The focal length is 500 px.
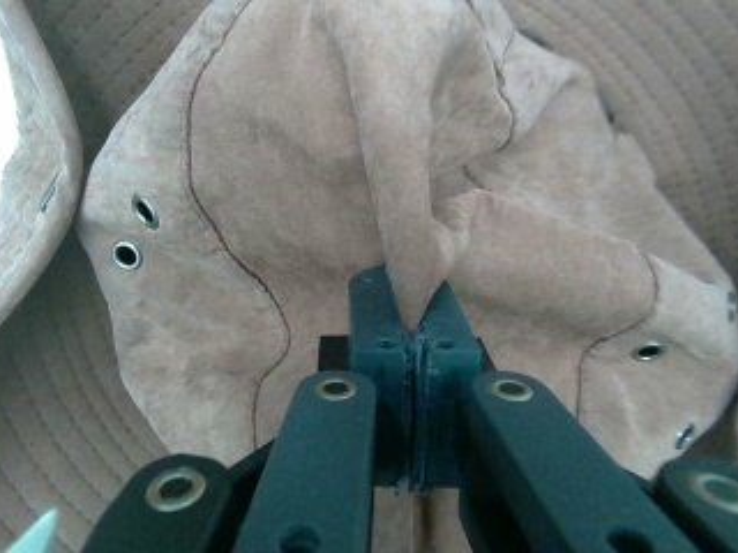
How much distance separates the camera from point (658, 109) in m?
0.172

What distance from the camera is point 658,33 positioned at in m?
0.169

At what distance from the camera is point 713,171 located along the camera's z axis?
6.93 inches

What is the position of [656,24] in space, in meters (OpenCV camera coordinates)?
(0.095, -0.084, 0.168)

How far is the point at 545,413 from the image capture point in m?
0.069

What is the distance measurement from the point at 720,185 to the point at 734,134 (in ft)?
0.056

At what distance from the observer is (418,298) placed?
9.5cm

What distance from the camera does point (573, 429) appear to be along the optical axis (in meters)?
0.065

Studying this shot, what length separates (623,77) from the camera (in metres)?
0.171

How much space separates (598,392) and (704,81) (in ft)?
0.365

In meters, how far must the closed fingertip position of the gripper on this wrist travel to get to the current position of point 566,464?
0.059

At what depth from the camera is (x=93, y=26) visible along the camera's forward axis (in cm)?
16.5

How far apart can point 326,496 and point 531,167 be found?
13.6cm

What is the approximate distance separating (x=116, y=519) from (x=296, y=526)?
0.065 feet

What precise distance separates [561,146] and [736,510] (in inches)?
5.17

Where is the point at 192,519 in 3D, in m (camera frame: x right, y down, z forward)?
(-0.019, 0.026, 0.052)

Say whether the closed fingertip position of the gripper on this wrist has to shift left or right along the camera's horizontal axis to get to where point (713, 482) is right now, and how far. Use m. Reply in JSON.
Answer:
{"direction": "right", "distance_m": 0.035}

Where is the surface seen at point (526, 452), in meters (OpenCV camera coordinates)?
(0.019, 0.021, 0.061)

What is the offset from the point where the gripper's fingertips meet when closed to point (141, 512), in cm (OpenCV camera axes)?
(-3.0, 1.9, -5.9)

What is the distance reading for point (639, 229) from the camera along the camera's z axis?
0.170m
